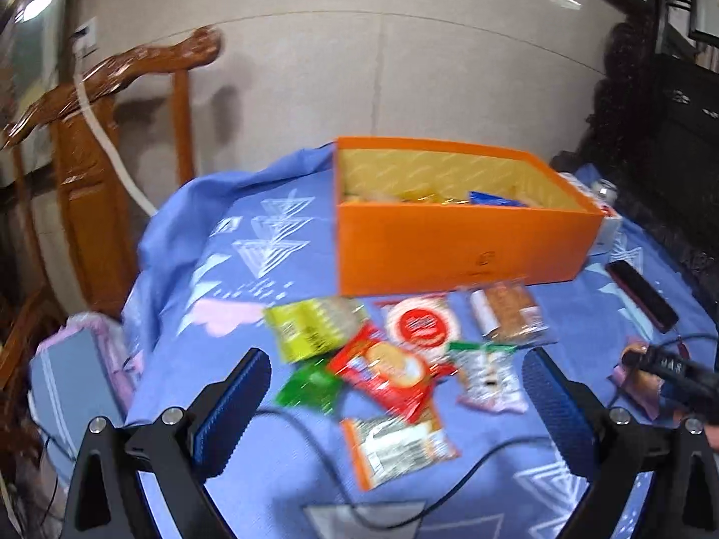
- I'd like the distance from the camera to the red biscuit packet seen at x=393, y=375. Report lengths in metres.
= 0.226
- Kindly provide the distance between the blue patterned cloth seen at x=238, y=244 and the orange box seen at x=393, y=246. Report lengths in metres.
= 0.235
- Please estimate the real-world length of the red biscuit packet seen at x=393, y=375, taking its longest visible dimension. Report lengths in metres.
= 0.077
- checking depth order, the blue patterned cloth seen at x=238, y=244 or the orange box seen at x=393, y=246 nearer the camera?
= orange box
